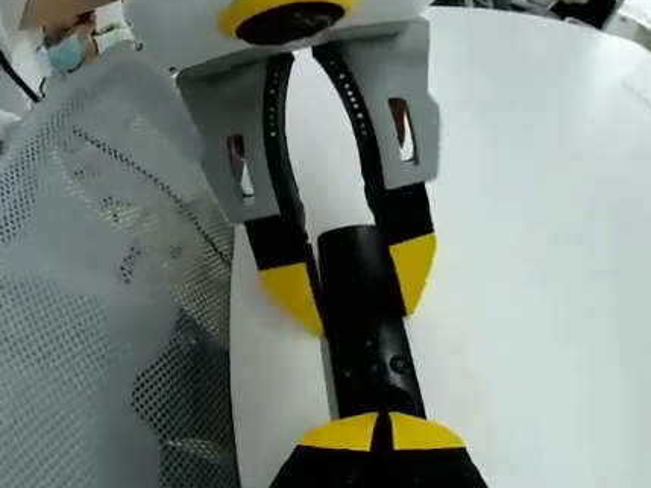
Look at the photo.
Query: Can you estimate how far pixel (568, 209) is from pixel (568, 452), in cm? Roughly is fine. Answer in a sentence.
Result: From pixel (568, 452) to pixel (568, 209) it is 16 cm.
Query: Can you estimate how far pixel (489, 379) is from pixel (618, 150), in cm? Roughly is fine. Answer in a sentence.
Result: From pixel (618, 150) to pixel (489, 379) it is 27 cm.
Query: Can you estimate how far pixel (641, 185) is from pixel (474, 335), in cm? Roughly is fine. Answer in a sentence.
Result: From pixel (474, 335) to pixel (641, 185) it is 23 cm.
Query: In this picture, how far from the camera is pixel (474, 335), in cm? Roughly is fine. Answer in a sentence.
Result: Pixel (474, 335) appears at a camera distance of 15 cm.
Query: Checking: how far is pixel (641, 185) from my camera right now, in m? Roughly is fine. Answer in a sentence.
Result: In camera coordinates, pixel (641, 185) has a depth of 0.18 m.
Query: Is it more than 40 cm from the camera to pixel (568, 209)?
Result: Nope.
